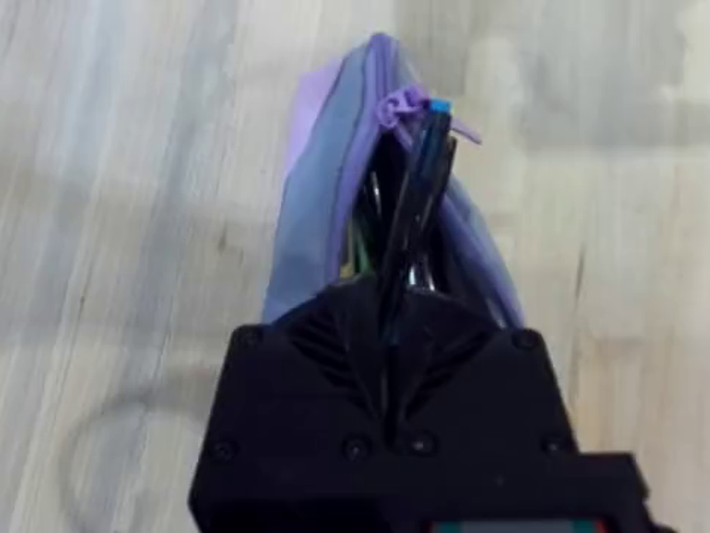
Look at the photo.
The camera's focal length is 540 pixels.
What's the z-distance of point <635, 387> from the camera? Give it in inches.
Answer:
12.7 in
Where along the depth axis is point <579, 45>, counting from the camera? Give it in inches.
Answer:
13.3 in
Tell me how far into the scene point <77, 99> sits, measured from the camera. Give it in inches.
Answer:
11.7 in
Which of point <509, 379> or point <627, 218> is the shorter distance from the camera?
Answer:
point <509, 379>
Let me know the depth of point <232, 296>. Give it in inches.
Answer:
11.7 in
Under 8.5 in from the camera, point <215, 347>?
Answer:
no
